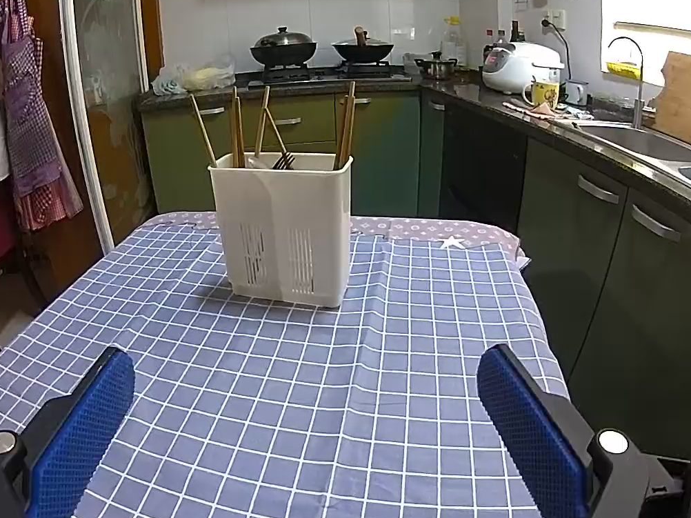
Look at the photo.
the white utensil holder physical width: 141 mm.
depth to the blue checked cloth: 261 mm.
